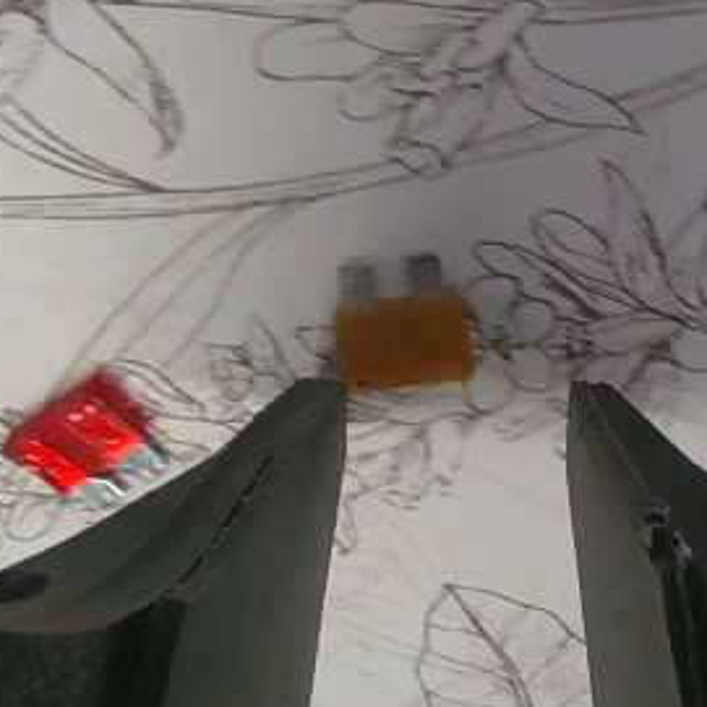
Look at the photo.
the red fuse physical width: 1.8 centimeters
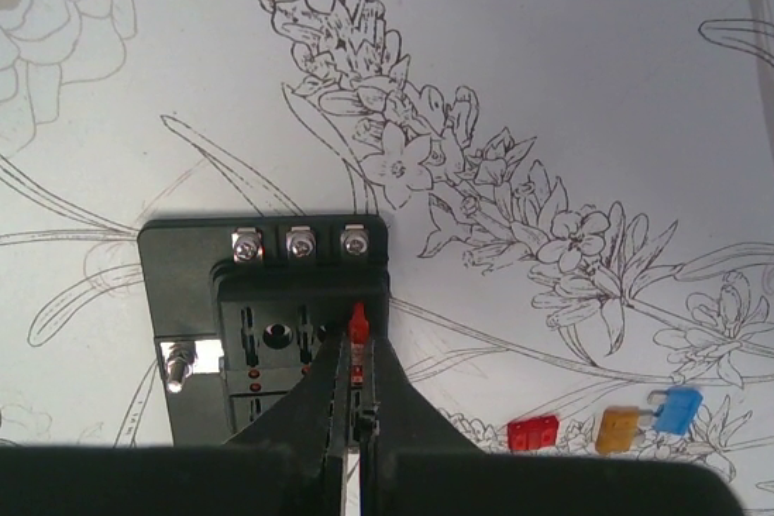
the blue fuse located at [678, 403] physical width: 1.5 centimeters
